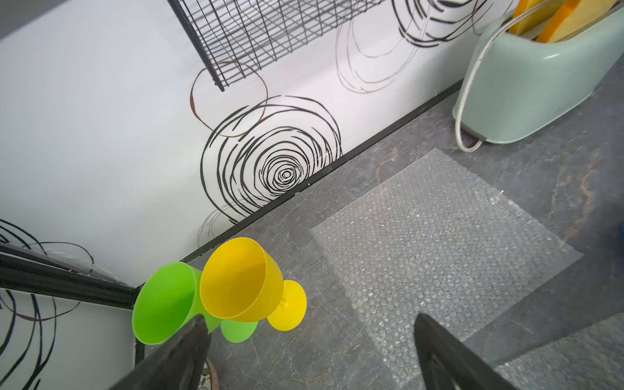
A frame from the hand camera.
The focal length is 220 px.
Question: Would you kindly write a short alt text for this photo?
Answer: A gripper's view of a grey countertop with green and yellow goblets, bubble wrap and a pale green appliance.

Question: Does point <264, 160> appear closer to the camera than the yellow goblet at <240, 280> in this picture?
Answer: No

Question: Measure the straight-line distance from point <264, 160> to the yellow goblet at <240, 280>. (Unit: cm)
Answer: 24 cm

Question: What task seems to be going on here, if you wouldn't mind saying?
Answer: The gripper may be about to handle the cups on the counter, though it isn't clear exactly what it will do.

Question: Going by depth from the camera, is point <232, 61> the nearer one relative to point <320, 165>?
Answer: Yes

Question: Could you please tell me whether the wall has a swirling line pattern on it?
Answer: Yes, it does.

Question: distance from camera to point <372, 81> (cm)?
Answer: 45 cm

